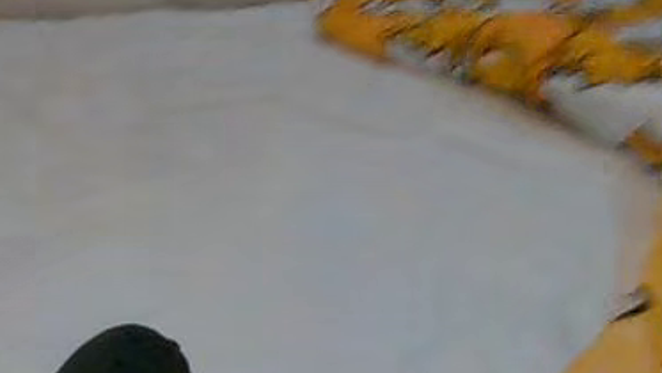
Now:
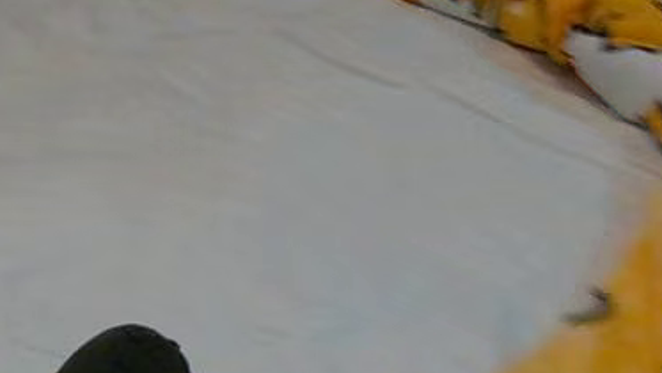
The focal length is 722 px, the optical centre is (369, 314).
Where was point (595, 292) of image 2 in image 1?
[631, 292]
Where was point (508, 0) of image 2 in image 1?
[481, 52]
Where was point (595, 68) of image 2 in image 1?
[576, 103]
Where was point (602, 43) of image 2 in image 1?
[578, 80]
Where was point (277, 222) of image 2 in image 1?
[326, 265]
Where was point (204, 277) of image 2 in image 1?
[275, 320]
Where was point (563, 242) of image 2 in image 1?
[586, 255]
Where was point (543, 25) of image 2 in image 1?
[521, 70]
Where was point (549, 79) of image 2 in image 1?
[528, 118]
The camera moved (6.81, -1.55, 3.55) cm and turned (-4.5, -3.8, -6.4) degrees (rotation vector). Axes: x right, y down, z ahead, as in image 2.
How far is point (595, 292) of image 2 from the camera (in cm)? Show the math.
Same point in image 1: (631, 292)
Lens distortion: small
Without the rotation = (631, 292) rotated by (4.5, 3.8, 6.4) degrees = (692, 267)
Parallax in x = 692 - 595 = 97 px
Pixels from centre = 692 - 369 = 323 px
Depth = (focal length * move right - pixels from centre * move ahead) / parallax = (722 * 6.81 - 323 * 3.55) / 97 = (4916.82 - 1146.65) / 97 = 3770.17 / 97 = 38.9 cm
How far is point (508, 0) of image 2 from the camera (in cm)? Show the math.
Same point in image 1: (481, 52)
Lens distortion: small
Without the rotation = (481, 52) rotated by (4.5, 3.8, 6.4) degrees = (568, -1)
Parallax in x = 568 - 508 = 60 px
Pixels from centre = 568 - 369 = 199 px
Depth = (focal length * move right - pixels from centre * move ahead) / parallax = (722 * 6.81 - 199 * 3.55) / 60 = (4916.82 - 706.45) / 60 = 4210.37 / 60 = 70.2 cm
